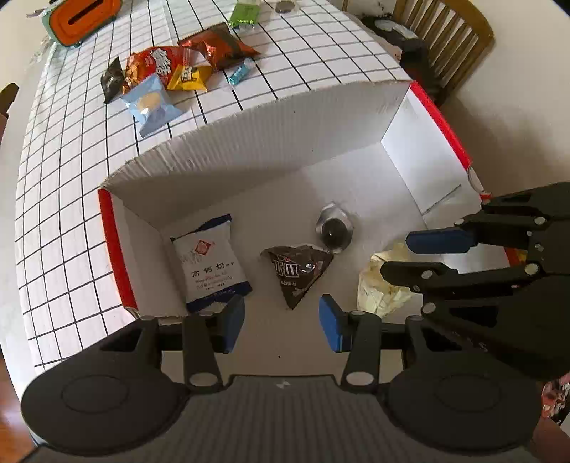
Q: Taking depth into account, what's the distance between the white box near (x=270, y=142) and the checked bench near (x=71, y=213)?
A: 27.5 centimeters
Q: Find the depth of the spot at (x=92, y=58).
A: 35.2 centimeters
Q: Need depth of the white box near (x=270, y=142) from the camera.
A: 22.2 centimeters
